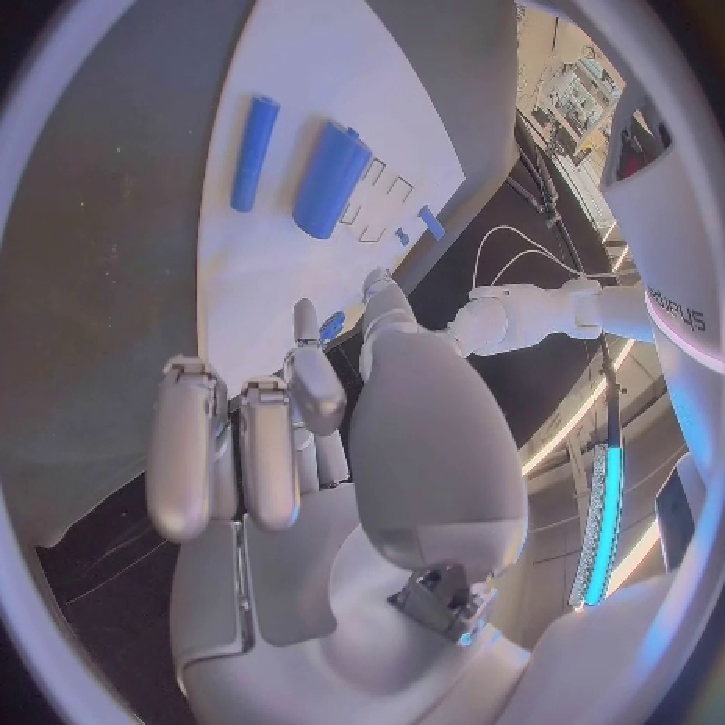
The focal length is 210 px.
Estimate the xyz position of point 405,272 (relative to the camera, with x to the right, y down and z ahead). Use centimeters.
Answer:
(11.2, -18.6, 52.6)

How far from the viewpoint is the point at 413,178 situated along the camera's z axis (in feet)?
0.684

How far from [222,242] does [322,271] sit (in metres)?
0.133

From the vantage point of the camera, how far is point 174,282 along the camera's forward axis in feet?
0.339

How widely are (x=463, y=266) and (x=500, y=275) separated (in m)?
0.141

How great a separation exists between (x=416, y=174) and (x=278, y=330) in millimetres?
233

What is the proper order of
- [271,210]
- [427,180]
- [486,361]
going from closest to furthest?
[271,210] → [427,180] → [486,361]

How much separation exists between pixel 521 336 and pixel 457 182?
0.882ft

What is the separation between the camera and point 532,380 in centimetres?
87.6

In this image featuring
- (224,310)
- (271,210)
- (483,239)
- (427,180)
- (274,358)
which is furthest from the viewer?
(483,239)

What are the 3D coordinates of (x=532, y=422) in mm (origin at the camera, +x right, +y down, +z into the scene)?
(923, 259, 927)

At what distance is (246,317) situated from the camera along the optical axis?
7.66 inches

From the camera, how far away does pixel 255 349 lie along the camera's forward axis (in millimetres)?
258

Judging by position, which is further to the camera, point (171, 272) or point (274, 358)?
point (274, 358)

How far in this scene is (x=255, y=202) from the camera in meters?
0.110

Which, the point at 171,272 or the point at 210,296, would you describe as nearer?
the point at 171,272

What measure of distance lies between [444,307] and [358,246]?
0.616m

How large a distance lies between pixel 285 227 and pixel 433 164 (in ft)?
0.643

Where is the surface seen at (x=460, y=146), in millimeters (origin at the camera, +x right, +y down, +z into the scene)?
(135, -233, 213)

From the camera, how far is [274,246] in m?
0.152

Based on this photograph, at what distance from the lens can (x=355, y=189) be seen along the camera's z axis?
15.0cm

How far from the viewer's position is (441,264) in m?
0.733

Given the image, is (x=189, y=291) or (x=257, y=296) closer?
(x=189, y=291)
